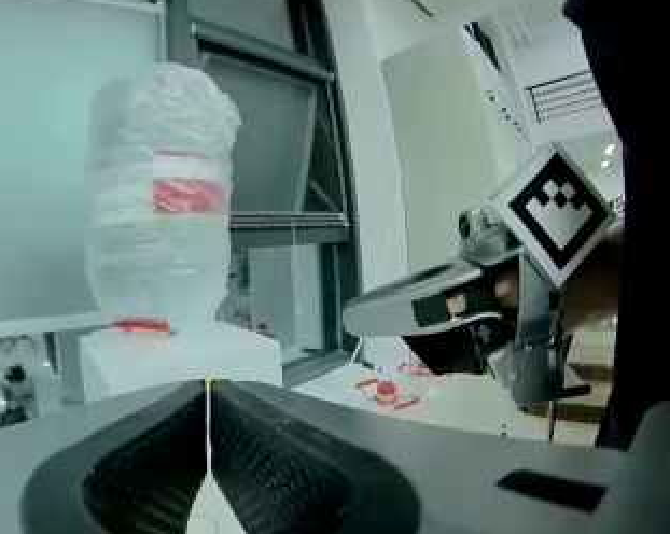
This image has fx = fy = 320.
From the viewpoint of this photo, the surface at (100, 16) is 0.822 m away.
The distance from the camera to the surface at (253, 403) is 0.097 m.
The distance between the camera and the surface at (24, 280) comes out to 0.751 m.
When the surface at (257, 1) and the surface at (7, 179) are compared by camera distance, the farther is the surface at (257, 1).
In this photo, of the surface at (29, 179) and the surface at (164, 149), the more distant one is the surface at (29, 179).
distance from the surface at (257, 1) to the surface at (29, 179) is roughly 1.579 m
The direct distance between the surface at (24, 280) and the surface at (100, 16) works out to 1.112 m.
